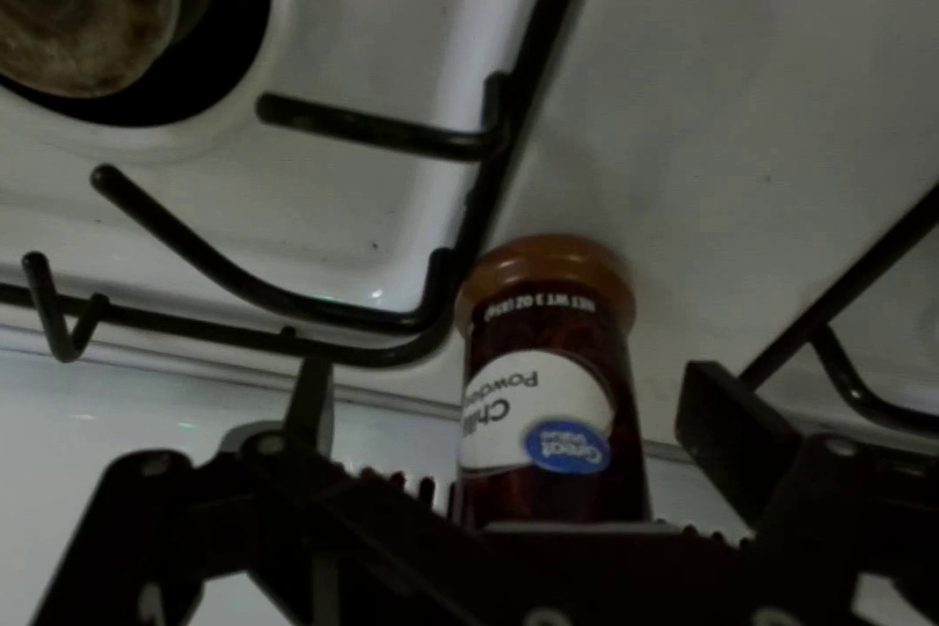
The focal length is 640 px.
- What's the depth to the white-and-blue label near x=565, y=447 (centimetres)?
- 13.1cm.
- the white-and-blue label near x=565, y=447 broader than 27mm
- No.
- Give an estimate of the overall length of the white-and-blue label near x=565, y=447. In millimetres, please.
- 17mm.
